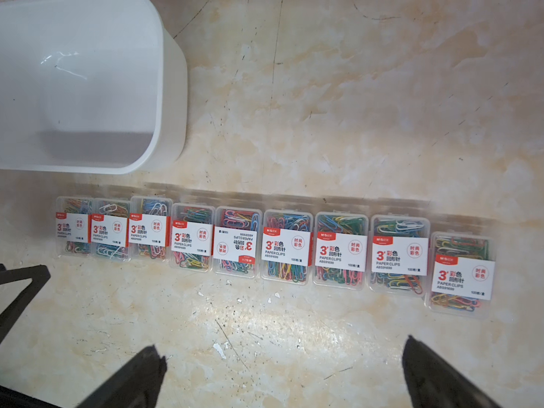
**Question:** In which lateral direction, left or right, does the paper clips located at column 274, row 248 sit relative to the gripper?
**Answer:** Left.

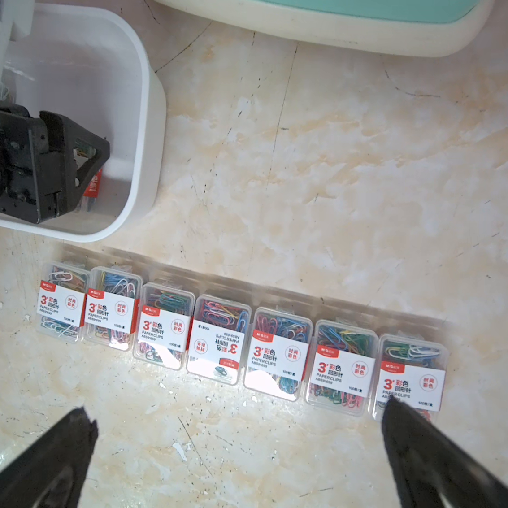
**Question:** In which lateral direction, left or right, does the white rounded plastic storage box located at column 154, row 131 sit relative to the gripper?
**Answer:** Left.

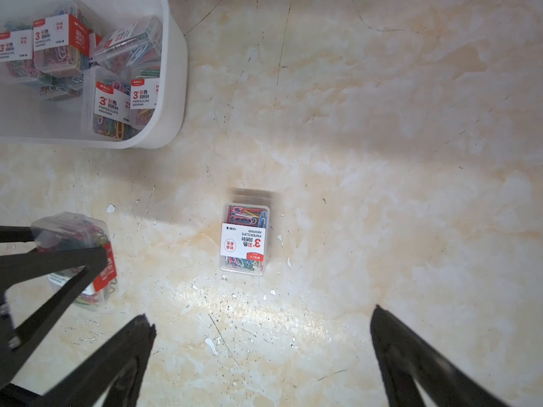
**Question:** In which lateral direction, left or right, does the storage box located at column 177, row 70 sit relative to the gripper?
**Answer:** Left.

